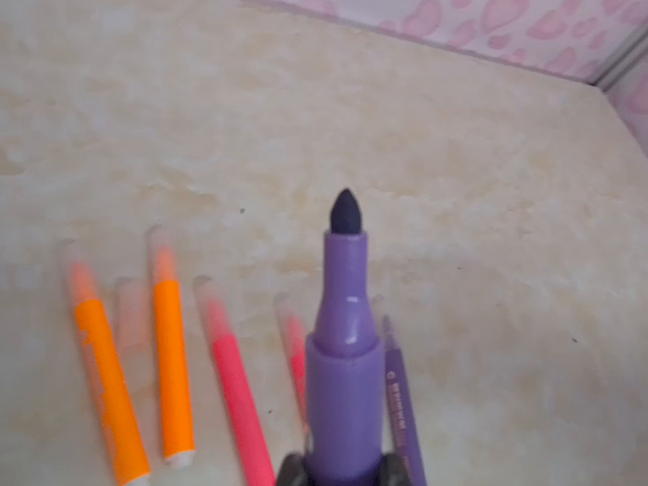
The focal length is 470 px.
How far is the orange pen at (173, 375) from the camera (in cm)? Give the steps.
True size ≈ 13.9 cm
Opposite edges: (162, 226), (180, 466)
Apparent size = sqrt((180 - 162)^2 + (466 - 226)^2) = 241 px
Distance from the camera = focal length * true size / apparent size = 470 * 13.9 / 241 = 27.1 cm
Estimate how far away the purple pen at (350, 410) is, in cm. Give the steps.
True size ≈ 1.3 cm
Opposite edges: (307, 410), (380, 410)
Apparent size = 380 - 307 = 73 px
Distance from the camera = focal length * true size / apparent size = 470 * 1.3 / 73 = 8.4 cm
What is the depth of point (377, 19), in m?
0.619
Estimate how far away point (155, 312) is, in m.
0.287
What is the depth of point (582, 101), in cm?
74.9
